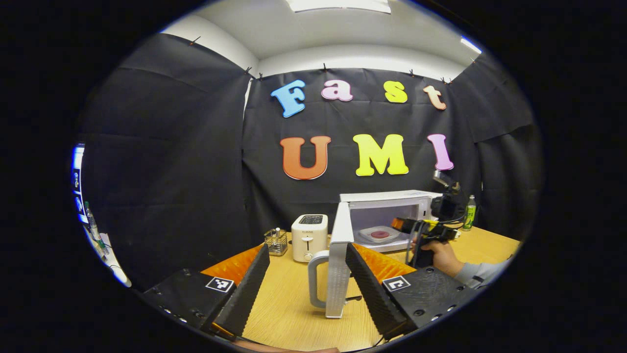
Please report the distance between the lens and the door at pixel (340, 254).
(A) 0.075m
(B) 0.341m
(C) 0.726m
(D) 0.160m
D
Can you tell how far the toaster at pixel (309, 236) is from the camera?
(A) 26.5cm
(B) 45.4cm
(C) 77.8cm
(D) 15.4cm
B
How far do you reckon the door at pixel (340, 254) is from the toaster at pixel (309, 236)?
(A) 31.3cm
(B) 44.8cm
A
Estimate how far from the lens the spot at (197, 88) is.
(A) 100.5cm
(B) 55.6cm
B
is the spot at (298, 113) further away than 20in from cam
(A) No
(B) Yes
B
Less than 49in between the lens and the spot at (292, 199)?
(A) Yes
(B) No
A
